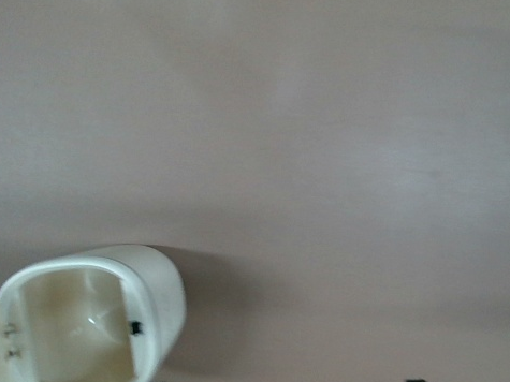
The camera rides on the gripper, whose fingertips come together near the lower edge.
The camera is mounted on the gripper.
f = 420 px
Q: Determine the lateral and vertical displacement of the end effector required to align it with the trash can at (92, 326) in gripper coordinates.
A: left 22.1 cm, then down 7.4 cm
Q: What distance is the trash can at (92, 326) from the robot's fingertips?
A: around 34.7 cm
